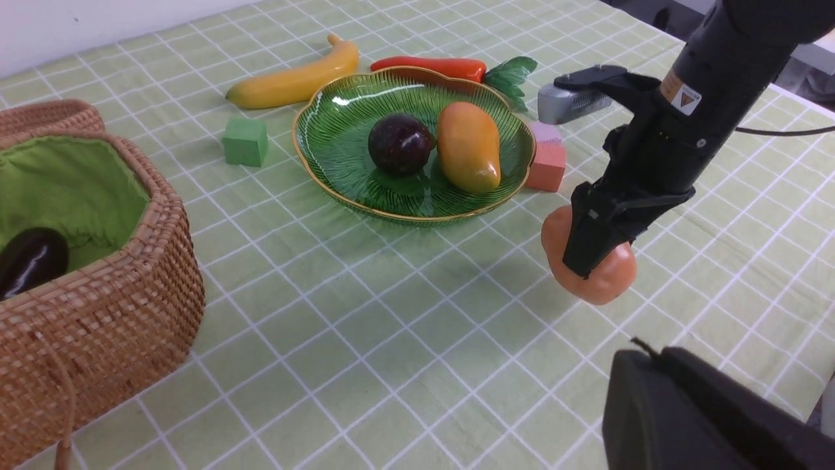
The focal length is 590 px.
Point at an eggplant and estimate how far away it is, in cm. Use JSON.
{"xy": [36, 252], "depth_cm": 40.9}
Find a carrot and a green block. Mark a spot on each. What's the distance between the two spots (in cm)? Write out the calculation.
Carrot: pixel (468, 69), depth: about 68.7 cm
Green block: pixel (244, 134), depth: about 56.2 cm
Difference across the image: about 24.3 cm
Depth difference = 68.7 - 56.2 = 12.5 cm
Total distance = sqrt(difference across the image^2 + depth difference^2) = sqrt(24.3^2 + 12.5^2) = 27.3 cm
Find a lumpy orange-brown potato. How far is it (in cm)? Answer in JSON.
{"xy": [598, 289], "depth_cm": 45.8}
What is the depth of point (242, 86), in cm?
63.5
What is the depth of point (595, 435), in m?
0.421
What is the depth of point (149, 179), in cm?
38.9
